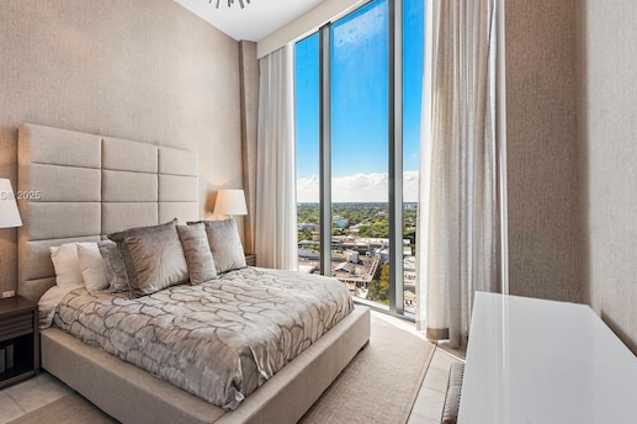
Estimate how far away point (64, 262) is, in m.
2.37
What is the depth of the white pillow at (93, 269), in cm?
235.5
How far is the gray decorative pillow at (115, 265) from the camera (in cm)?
227.9
